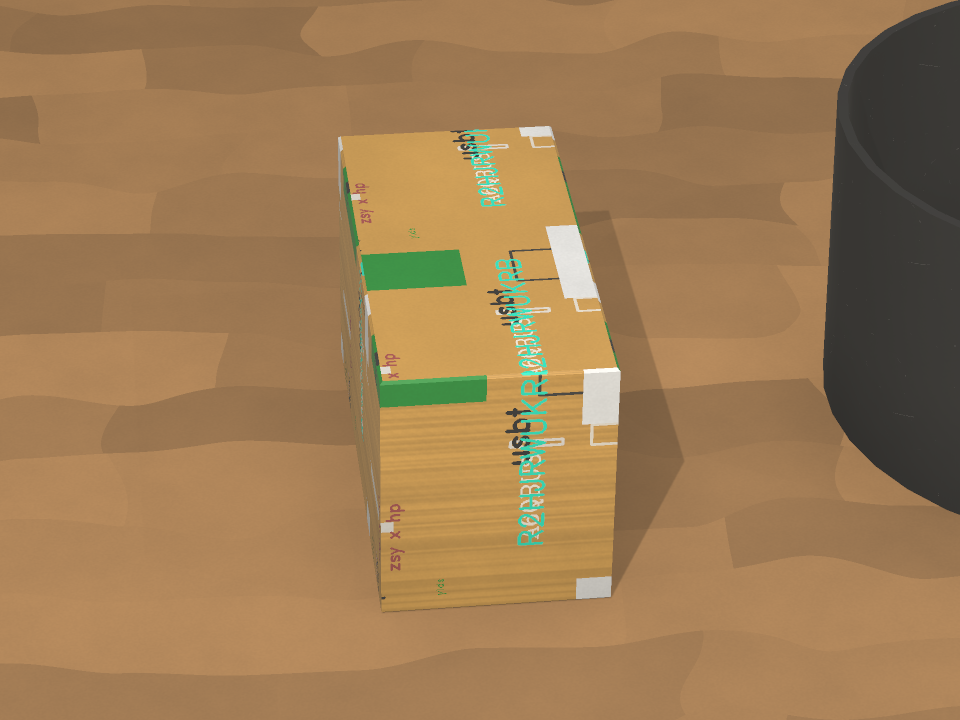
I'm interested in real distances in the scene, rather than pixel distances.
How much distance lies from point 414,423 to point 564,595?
74 millimetres

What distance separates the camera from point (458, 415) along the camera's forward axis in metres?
0.836

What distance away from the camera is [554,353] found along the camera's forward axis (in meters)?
0.840

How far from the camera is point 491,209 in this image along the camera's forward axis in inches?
35.50

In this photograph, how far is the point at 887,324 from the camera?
0.902 m

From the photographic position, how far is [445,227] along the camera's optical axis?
0.893 meters

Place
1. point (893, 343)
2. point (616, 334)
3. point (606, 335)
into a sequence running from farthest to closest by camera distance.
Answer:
point (616, 334) > point (893, 343) > point (606, 335)

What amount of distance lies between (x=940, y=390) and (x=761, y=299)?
0.123 meters

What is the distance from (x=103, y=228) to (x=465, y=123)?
140 millimetres

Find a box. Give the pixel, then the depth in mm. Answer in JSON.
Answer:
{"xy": [476, 370], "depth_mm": 832}

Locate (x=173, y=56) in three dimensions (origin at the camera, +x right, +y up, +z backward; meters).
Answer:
(-0.111, 0.110, -1.140)

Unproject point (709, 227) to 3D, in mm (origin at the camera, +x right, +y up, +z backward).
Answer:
(76, 44, -1044)

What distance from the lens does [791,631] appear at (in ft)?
2.840

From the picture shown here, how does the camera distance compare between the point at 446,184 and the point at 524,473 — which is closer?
the point at 524,473

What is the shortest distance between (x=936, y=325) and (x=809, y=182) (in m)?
0.193

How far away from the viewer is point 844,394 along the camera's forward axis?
0.940 m

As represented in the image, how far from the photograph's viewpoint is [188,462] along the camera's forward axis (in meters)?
0.929

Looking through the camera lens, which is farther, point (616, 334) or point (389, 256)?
point (616, 334)
